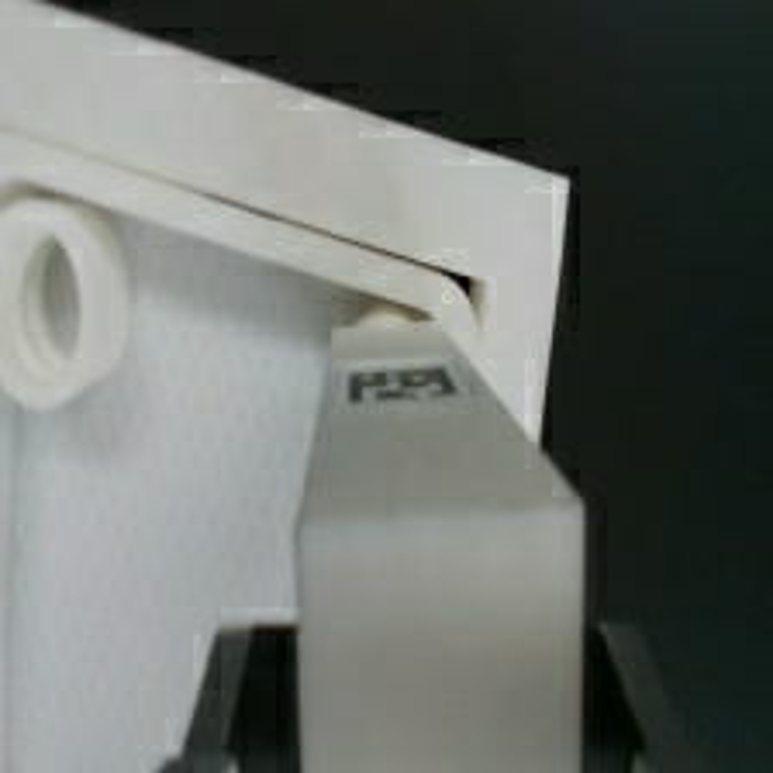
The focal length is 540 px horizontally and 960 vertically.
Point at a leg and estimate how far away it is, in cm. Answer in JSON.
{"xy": [433, 536], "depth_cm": 6.5}
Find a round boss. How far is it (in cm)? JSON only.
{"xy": [43, 295], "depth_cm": 17.2}
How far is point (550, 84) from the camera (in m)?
0.184
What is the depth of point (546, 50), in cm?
18.3
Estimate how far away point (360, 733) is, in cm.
6.6
